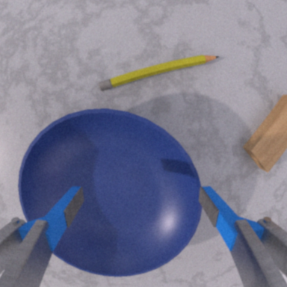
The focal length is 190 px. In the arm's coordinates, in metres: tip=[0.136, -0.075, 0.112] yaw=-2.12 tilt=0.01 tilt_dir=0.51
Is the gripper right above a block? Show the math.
Block: pixel (276, 132)
Where the gripper would land: (141, 173)
Error right in the image ≈ 0.126 m
Error up in the image ≈ 0.045 m
Image right, in the arm's axes = (cos(yaw), sin(yaw)) = (cos(-2.12), sin(-2.12)) = (-0.522, -0.853)
Image up, in the arm's axes = (-sin(yaw), cos(yaw)) = (0.853, -0.522)
Move = error right × image right + error up × image up = 0.126 × (-0.522, -0.853) + 0.045 × (0.853, -0.522) = (-0.027, -0.131) m
Goal = tip + move = (0.136, -0.075) + (-0.027, -0.131) = (0.109, -0.206) m
Length of the move = √((-0.027)² + (-0.131)²) = 0.134 m
Lined up (within 0.02 m)? 0.134 ≥ 0.02, so no
